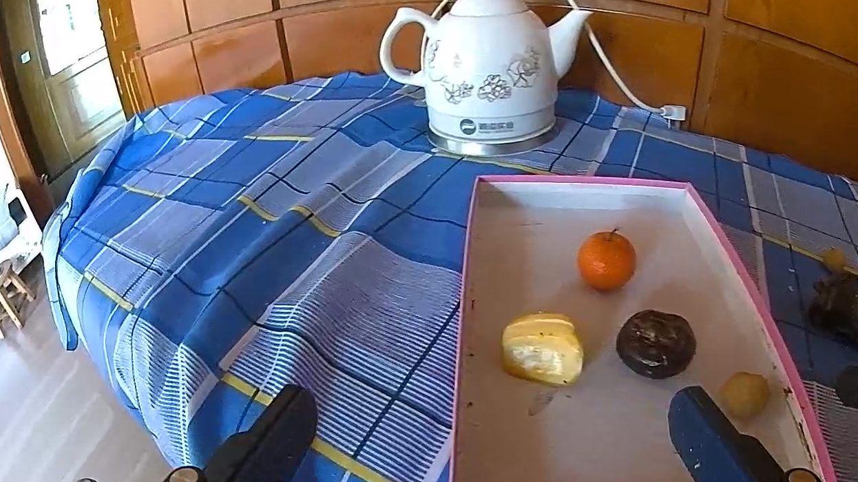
Question: Estimate the width of the orange fruit at pixel x=607, y=257: is it below 0.025 metres?
Answer: no

Question: From the camera's view, compared with the orange fruit at pixel x=607, y=257, is the blue checked cloth at pixel x=294, y=272 right or left?
Answer: left

